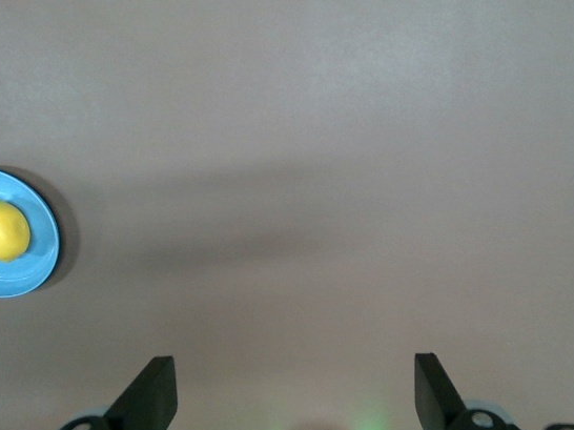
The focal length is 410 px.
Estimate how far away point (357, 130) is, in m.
0.572
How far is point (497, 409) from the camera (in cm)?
68.5
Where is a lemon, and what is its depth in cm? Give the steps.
Pixel: (4, 229)
Endpoints: (7, 203), (7, 261)
Size in the image = 261 - 203 = 58 px
Actual size: about 8.1 cm
Distance from the camera = focal length * actual size / size in the image = 410 * 8.1 / 58 = 57.3 cm
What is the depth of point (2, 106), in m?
0.564
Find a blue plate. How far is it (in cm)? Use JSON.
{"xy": [44, 240], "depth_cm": 59.8}
